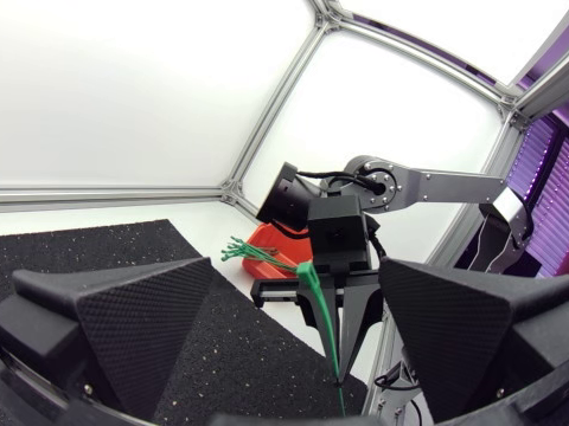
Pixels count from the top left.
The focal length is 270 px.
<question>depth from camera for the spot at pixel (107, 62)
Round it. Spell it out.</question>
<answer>thirty-seven centimetres</answer>
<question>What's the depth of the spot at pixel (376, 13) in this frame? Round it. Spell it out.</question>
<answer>sixty-one centimetres</answer>
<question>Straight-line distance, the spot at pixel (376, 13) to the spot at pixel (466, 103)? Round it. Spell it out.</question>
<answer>thirty-nine centimetres</answer>
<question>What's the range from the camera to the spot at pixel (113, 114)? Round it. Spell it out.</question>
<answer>forty-six centimetres</answer>
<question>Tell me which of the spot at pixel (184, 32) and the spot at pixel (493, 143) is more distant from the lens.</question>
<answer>the spot at pixel (493, 143)</answer>
